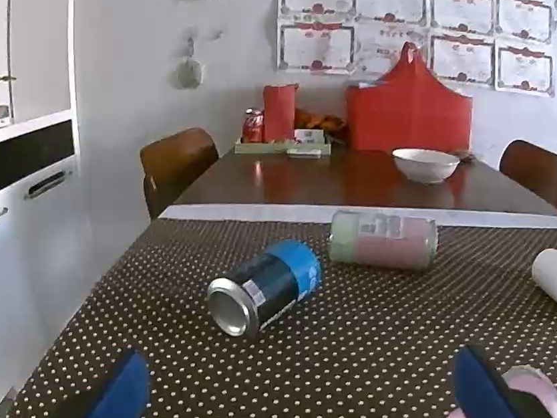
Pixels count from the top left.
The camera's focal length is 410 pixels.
If every pixel's y were replaced by height minus y, which side would the white bowl @ x=422, y=165 land on, right or left? right
If something struck the white bowl @ x=422, y=165 on its right as seen in the photo, would the white bowl @ x=422, y=165 move toward the middle or the edge of the frame? the middle
